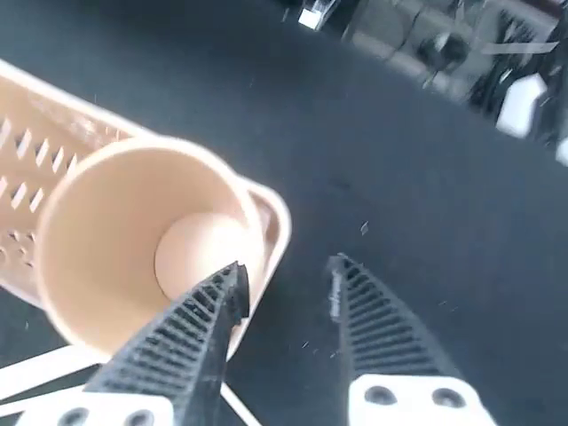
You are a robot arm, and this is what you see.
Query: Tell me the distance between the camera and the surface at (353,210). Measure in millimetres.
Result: 334
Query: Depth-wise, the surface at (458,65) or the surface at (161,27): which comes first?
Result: surface at (161,27)
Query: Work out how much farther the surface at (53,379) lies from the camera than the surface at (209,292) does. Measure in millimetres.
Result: 160
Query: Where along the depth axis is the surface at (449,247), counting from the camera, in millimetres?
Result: 336
